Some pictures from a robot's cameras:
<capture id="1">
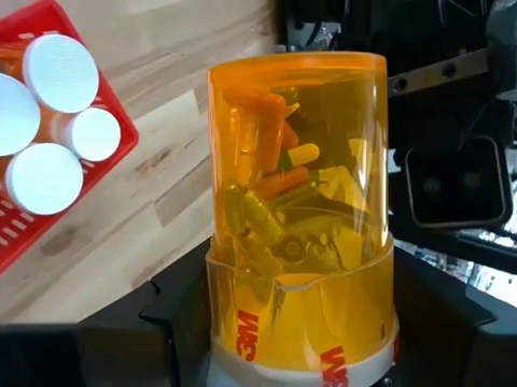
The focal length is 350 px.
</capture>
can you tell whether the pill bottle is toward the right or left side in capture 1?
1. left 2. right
1. left
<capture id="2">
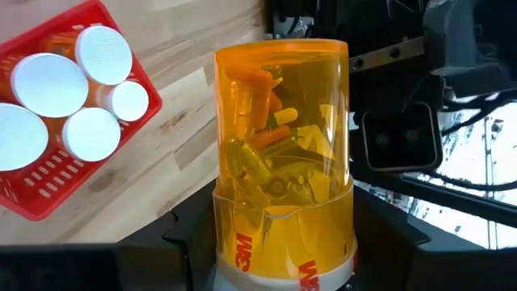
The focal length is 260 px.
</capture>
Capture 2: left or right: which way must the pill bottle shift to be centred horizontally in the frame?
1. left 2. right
2. right
